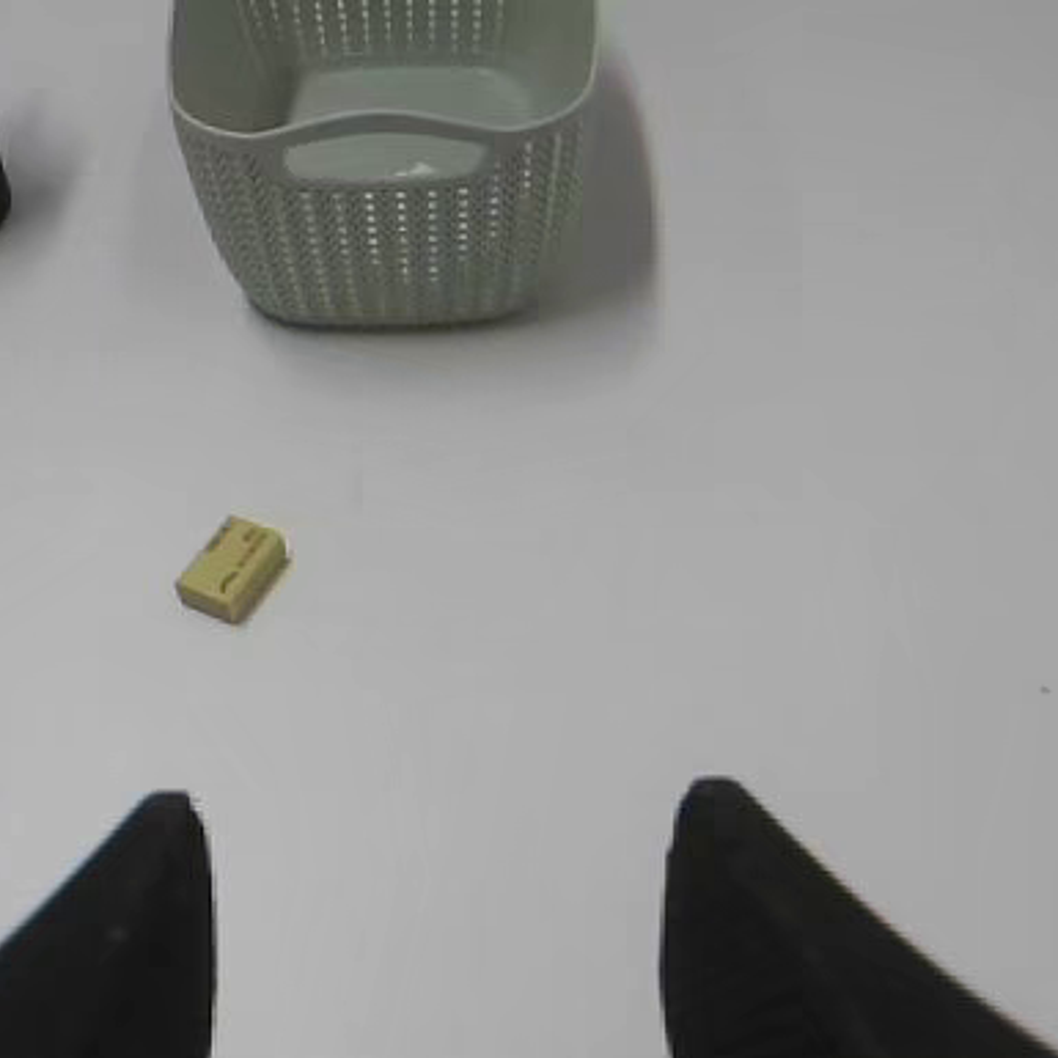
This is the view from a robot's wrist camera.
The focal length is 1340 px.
(1) How wide is the yellow eraser @ (240, 561) where the fingers would close on it? (Unit: cm) Round it. Answer in a sentence.
Solution: The true width of the yellow eraser @ (240, 561) is 2 cm.
(2) The yellow eraser @ (240, 561) — real length? (Unit: cm) Round it. Answer in a sentence.
Solution: Taking its longest dimension, the yellow eraser @ (240, 561) measures about 3 cm.
(3) Is the basket @ (386, 149) or is the yellow eraser @ (240, 561) the farther one from the camera? Answer in a sentence.
Solution: Between the basket @ (386, 149) and the yellow eraser @ (240, 561), the more distant from the lens is the basket.
